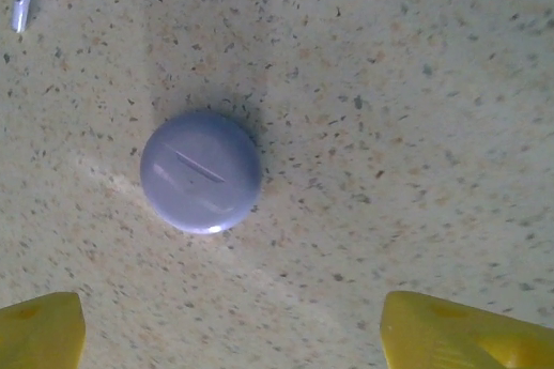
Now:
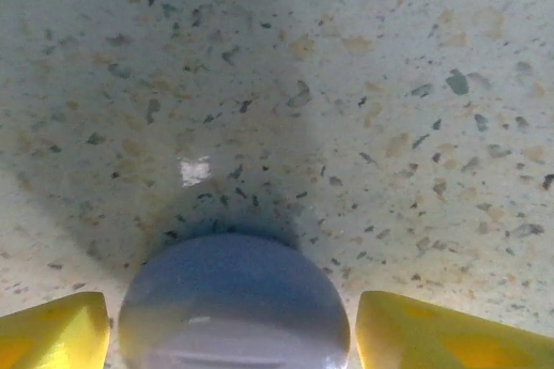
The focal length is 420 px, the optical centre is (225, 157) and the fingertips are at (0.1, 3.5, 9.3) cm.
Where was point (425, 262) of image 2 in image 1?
[308, 193]
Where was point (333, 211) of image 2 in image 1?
[279, 139]
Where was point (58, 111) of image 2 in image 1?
[189, 26]
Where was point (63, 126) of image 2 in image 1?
[186, 33]
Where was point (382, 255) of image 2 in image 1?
[291, 178]
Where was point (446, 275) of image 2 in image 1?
[316, 207]
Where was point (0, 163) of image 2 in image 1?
[146, 34]
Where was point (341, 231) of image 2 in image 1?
[278, 153]
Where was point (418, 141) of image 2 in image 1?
[332, 122]
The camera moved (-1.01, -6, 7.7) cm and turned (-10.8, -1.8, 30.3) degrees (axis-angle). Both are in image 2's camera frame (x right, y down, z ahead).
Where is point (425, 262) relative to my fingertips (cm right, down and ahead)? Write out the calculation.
In image 1: (308, 193)
Lens distortion: small
With the camera's turn undone = (308, 193) rotated by (10.8, 1.8, -30.3) degrees = (308, 66)
Disparity in y = 66 - 262 = -196 px
Pixels from centre = 66 - 157 = -91 px
Depth = (focal length · move down - pixels from centre · move ahead) / disparity = (420 · (-6) - (-91) · 7.7) / (-196) = (-2520 - (-700.7)) / (-196) = -1819.3 / (-196) = 9.3 cm
Right of the camera = (x - centre x) · depth / focal length = (425 - 225) · 9.3 / 420 = 4.4 cm
Down from the camera = (y - centre y) · depth / focal length = (262 - 157) · 9.3 / 420 = 2.3 cm
From the fingertips = (right, down, depth) - fingertips = (4.4, 2.3, 9.3) - (0.1, 3.5, 9.3) = (4.3, -1.2, 0.0) cm
Between the fingers? maybe
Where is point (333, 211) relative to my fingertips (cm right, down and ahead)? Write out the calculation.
In image 1: (279, 139)
Lens distortion: small
With the camera's turn undone = (279, 139) rotated by (10.8, 1.8, -30.3) degrees = (256, 32)
Disparity in y = 32 - 211 = -179 px
Pixels from centre = 32 - 157 = -125 px
Depth = (focal length · move down - pixels from centre · move ahead) / disparity = (420 · (-6) - (-125) · 7.7) / (-179) = (-2520 - (-962.5)) / (-179) = -1557.5 / (-179) = 8.7 cm
Right of the camera = (x - centre x) · depth / focal length = (333 - 225) · 8.7 / 420 = 2.2 cm
Down from the camera = (y - centre y) · depth / focal length = (211 - 157) · 8.7 / 420 = 1.1 cm
From the fingertips = (right, down, depth) - fingertips = (2.2, 1.1, 8.7) - (0.1, 3.5, 9.3) = (2.1, -2.4, -0.6) cm
Between the fingers? no
